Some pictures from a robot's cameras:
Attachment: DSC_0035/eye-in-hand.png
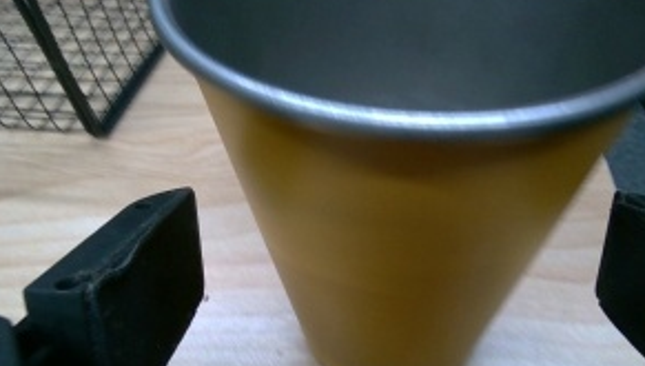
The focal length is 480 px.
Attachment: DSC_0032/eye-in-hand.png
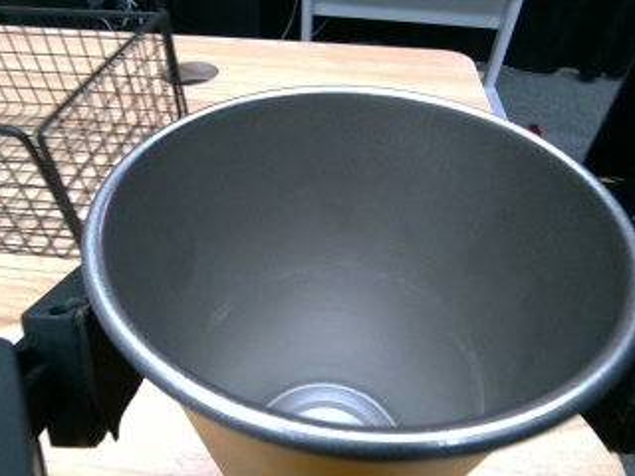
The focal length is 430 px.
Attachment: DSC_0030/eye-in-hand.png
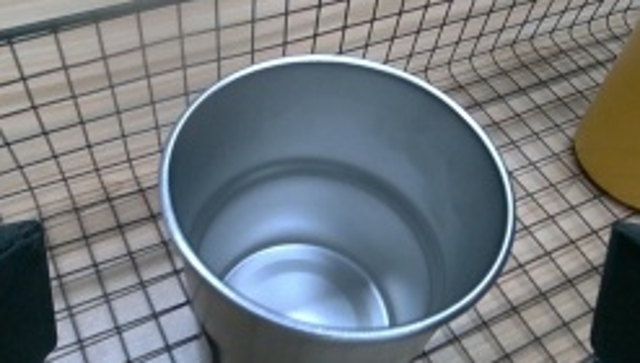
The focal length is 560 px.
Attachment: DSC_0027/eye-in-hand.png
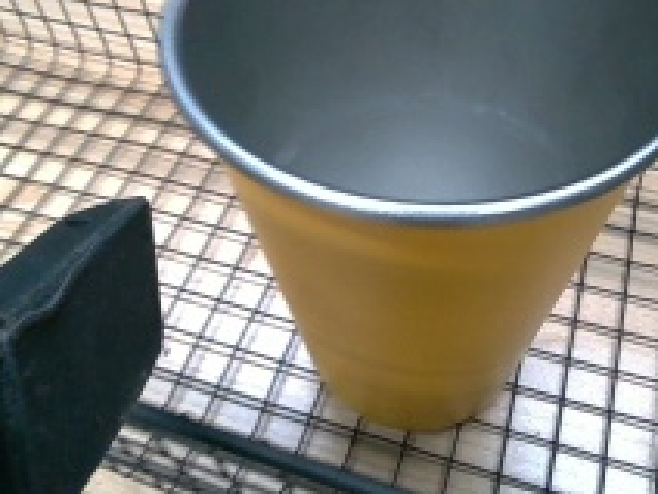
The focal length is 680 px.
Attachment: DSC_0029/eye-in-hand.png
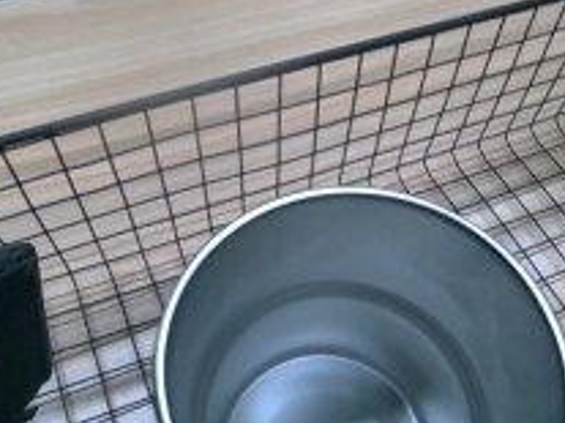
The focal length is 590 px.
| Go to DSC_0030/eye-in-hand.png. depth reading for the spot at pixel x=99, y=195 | 21 cm. |
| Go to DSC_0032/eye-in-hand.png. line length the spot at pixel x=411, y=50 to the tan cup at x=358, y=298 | 36 cm. |
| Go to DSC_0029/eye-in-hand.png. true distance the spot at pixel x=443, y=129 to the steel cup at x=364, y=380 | 12 cm. |
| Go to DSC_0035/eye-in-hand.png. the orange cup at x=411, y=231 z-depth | 7 cm. |
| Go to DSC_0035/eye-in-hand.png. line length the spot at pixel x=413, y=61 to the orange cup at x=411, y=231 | 7 cm. |
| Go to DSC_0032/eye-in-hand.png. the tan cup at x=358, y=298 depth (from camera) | 13 cm. |
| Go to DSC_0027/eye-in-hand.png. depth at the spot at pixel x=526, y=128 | 15 cm. |
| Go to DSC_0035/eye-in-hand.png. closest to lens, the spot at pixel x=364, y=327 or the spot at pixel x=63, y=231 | The spot at pixel x=364, y=327. |
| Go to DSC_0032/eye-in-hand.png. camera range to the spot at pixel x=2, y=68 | 37 cm. |
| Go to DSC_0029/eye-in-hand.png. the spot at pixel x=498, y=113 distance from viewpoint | 26 cm. |
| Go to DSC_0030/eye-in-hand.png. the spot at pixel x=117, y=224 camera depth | 20 cm. |
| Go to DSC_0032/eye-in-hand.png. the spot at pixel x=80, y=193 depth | 25 cm. |
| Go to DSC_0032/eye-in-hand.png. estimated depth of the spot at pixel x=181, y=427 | 16 cm. |
